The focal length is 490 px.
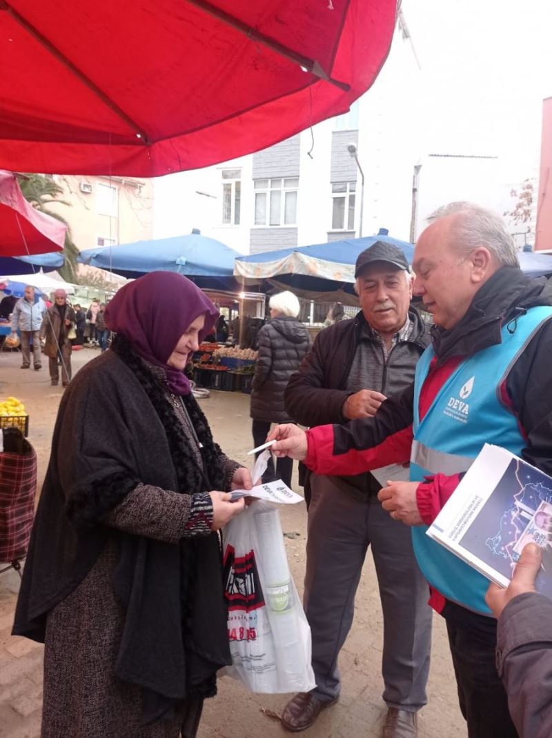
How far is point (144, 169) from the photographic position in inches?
106

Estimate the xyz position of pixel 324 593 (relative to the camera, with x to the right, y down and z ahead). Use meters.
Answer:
(0.24, 1.10, 2.38)

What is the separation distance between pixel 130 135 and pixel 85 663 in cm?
233

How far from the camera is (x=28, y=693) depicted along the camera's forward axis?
2389mm

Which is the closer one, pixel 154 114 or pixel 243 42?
pixel 243 42

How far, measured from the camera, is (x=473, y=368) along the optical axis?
1468 millimetres

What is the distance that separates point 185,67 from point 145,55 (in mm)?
159

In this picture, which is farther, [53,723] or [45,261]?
[45,261]

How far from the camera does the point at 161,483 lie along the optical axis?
5.02 ft

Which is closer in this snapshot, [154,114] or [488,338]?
[488,338]

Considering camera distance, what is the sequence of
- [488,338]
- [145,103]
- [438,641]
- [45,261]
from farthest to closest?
[45,261] → [438,641] → [145,103] → [488,338]

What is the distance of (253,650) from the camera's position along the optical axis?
167 centimetres

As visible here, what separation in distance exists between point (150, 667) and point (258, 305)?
51.1 ft

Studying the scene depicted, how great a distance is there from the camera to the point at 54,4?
1790mm

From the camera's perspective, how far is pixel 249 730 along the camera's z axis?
7.52 ft

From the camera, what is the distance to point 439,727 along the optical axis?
7.75 ft

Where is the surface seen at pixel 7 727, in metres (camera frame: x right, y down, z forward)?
(-1.20, 1.61, 2.17)

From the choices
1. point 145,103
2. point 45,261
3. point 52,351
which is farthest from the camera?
point 52,351

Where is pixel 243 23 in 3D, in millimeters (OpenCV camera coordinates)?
(-112, -1206, 1699)

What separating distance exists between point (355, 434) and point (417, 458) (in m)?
0.42

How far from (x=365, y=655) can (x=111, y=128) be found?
127 inches

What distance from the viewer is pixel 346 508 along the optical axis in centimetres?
231

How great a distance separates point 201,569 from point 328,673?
1.28 metres
